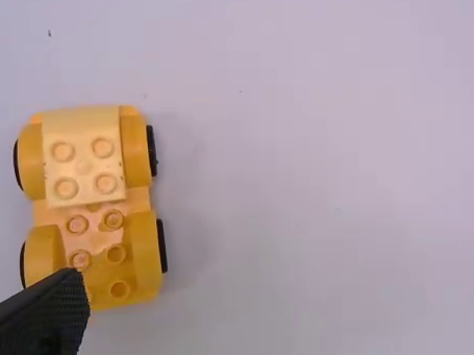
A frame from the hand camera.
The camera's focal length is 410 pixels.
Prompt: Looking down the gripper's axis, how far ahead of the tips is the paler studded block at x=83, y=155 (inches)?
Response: 3.4 in

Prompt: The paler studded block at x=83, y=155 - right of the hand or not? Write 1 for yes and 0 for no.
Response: 0

